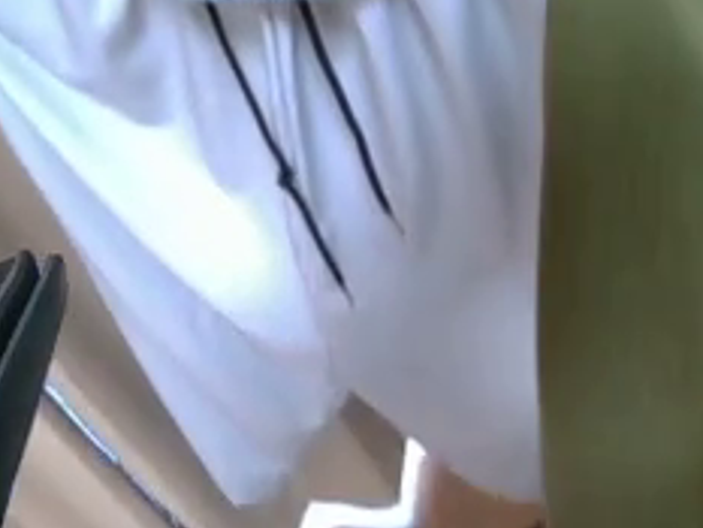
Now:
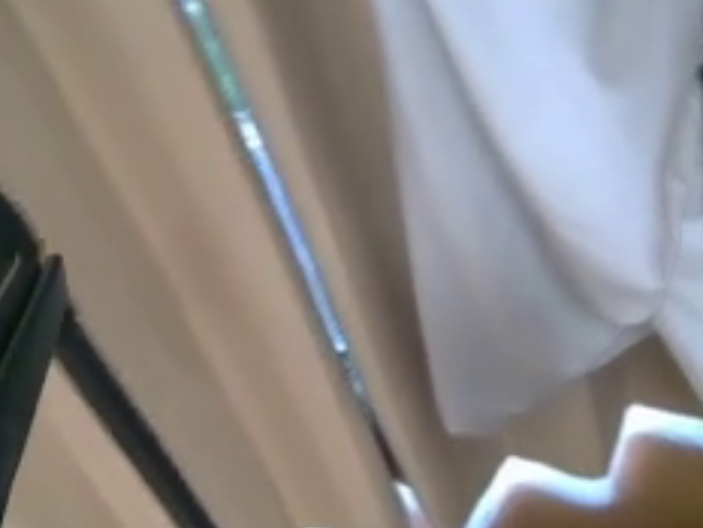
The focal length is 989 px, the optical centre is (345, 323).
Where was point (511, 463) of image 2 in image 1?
[313, 510]
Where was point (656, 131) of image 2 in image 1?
[278, 222]
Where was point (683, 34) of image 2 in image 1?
[262, 148]
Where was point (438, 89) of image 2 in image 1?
[104, 221]
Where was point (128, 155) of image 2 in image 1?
out of view
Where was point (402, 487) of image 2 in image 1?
out of view
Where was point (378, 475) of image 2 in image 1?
out of view
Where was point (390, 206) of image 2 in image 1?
[113, 320]
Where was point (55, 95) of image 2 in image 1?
out of view
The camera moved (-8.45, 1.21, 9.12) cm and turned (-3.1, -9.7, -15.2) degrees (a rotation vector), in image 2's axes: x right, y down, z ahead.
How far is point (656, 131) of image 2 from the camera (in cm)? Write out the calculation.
In image 1: (278, 222)
Lens distortion: small
Corrected for the turn = (278, 222) rotated by (3.1, 9.7, 15.2) degrees = (481, 175)
Disparity in x = 481 − 656 = -175 px
Pixels from centre = 481 − 345 = 136 px
Depth = (focal length × move right − pixels from centre × move ahead) / disparity = (989 × (-8.45) − 136 × 9.12) / (-175) = (-8357.05 − 1240.32) / (-175) = -9597.37 / (-175) = 54.8 cm
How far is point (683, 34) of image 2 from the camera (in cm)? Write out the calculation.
In image 1: (262, 148)
Lens distortion: small
Corrected for the turn = (262, 148) rotated by (3.1, 9.7, 15.2) degrees = (485, 98)
Disparity in x = 485 − 683 = -198 px
Pixels from centre = 485 − 345 = 140 px
Depth = (focal length × move right − pixels from centre × move ahead) / disparity = (989 × (-8.45) − 140 × 9.12) / (-198) = (-8357.05 − 1276.8) / (-198) = -9633.85 / (-198) = 48.7 cm
